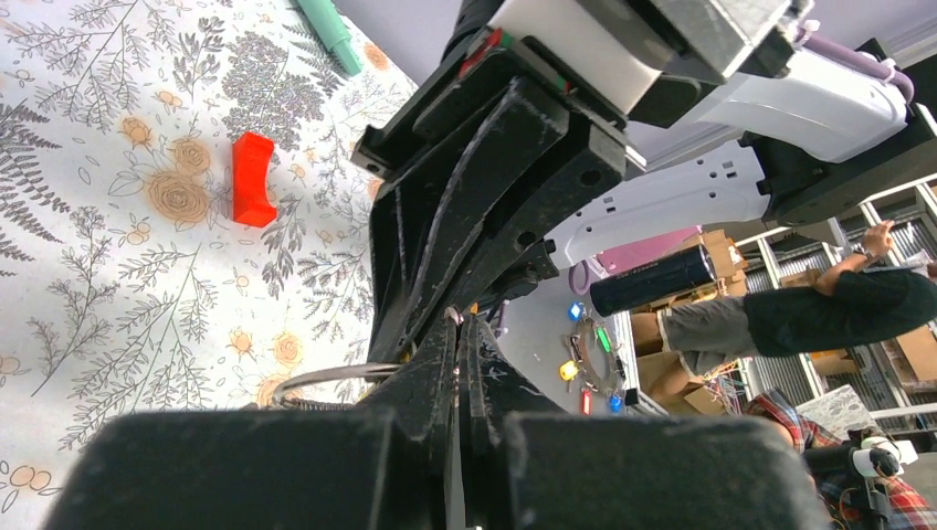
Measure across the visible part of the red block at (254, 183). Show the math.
True size ≈ 7.9 cm
Opposite edges: (253, 134), (255, 225)
Apparent size = √((255 - 253)² + (225 - 134)²) = 91 px
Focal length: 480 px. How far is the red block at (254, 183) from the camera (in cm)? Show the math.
Depth = focal length × true size / apparent size = 480 × 7.9 / 91 = 41.7 cm
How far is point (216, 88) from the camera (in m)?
0.41
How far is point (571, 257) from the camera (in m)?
0.46
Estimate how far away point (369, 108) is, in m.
0.58
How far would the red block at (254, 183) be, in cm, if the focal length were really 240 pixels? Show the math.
Depth = focal length × true size / apparent size = 240 × 7.9 / 91 = 20.8 cm
